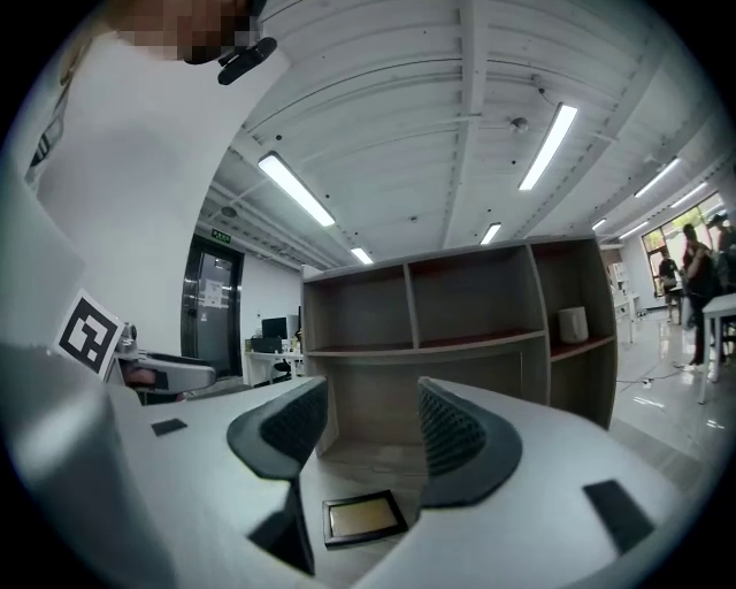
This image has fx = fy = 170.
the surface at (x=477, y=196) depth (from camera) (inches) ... 88.0
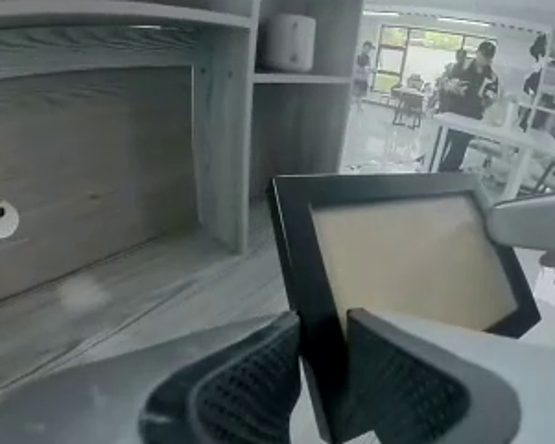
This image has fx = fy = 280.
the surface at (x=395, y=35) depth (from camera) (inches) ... 133.2
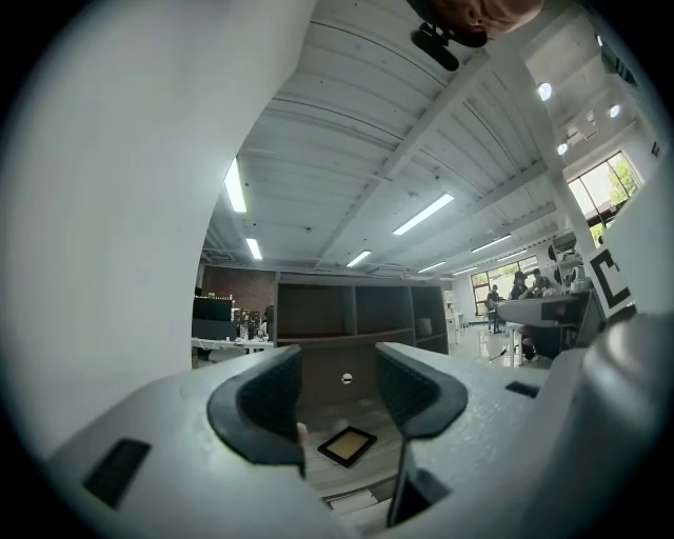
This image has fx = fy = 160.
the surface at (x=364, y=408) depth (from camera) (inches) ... 21.5
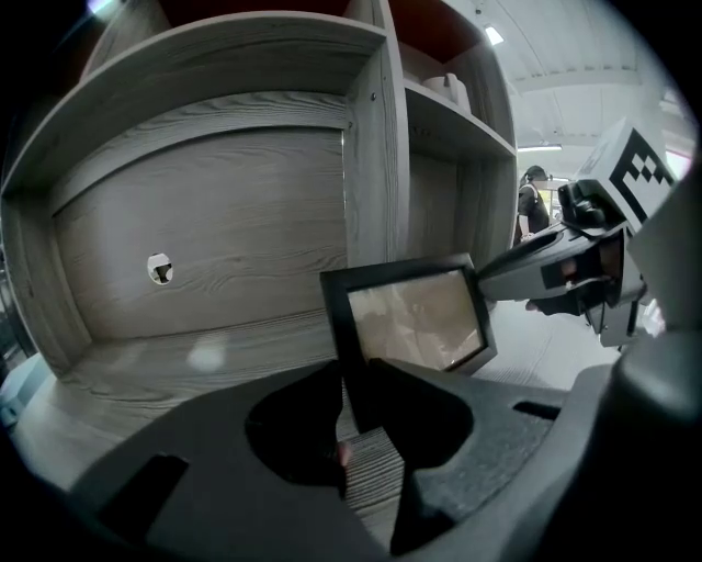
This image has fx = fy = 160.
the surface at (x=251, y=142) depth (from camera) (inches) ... 6.3
